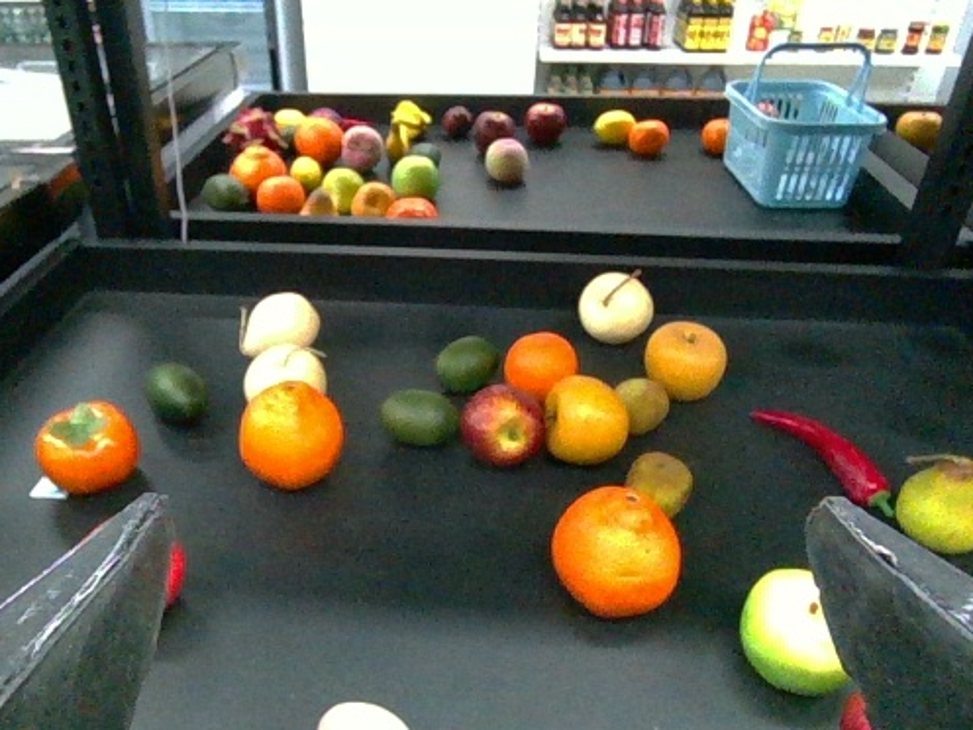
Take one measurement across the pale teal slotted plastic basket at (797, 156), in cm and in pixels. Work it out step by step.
Actual size ~ 28.4 cm
Opposite edges: (730, 126), (885, 126)
Apparent size = 885 - 730 = 155 px
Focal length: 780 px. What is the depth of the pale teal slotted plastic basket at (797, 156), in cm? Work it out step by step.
Distance from the camera = focal length * actual size / apparent size = 780 * 28.4 / 155 = 142.9 cm
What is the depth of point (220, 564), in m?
0.67
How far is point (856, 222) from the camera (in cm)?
143.8
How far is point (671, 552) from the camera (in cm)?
59.1
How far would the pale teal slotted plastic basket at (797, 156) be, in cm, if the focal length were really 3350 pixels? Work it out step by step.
Distance from the camera = focal length * actual size / apparent size = 3350 * 28.4 / 155 = 613.8 cm
